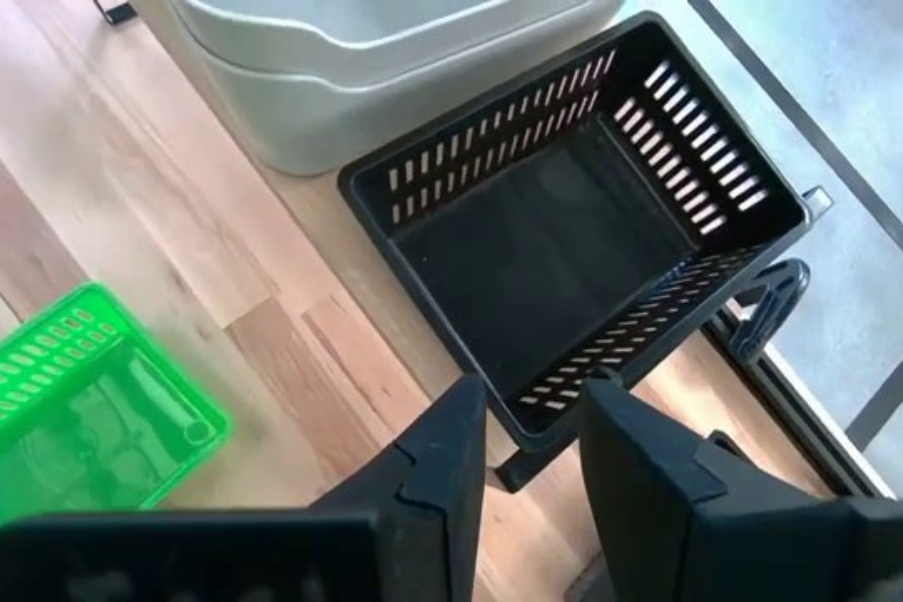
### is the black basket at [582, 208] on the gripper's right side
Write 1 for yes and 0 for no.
1

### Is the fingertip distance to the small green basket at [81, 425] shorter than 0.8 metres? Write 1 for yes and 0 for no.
1

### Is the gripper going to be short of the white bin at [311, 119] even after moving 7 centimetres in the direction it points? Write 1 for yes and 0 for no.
1

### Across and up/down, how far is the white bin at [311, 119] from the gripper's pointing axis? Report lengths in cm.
6.6 centimetres left, then 5.0 centimetres up.

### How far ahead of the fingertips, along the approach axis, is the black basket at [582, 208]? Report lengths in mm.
Around 155 millimetres.

